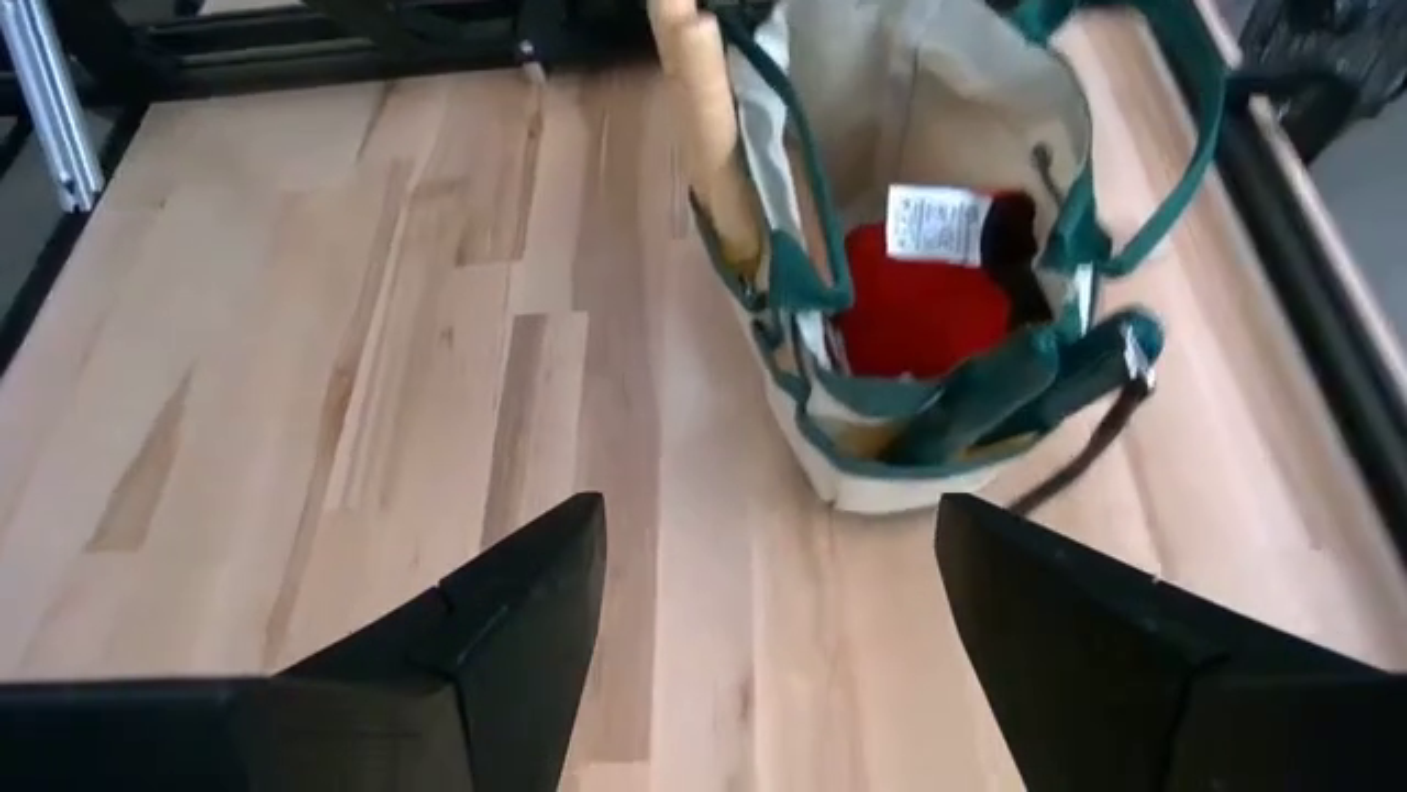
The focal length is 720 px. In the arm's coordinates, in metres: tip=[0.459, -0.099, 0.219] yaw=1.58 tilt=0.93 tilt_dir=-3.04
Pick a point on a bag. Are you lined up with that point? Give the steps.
Bag: pixel (895, 91)
Spot straight below the gripper: (804, 724)
Error right in the picture ≈ 0.058 m
Error up in the picture ≈ 0.246 m
Picture right, in the arm's axes = (cos(yaw), sin(yaw)) = (cos(1.58), sin(1.58)) = (-0.009, 1.000)
Picture up, in the arm's axes = (-sin(yaw), cos(yaw)) = (-1.000, -0.009)
Move = error right × picture right + error up × picture up = 0.058 × (-0.009, 1.000) + 0.246 × (-1.000, -0.009) = (-0.247, 0.056) m
New position = tip + move = (0.459, -0.099) + (-0.247, 0.056) = (0.212, -0.043) m
Distance to move = √((-0.247)² + 0.056²) = 0.253 m
Lined up (within 0.02 m)? 0.253 ≥ 0.02, so no
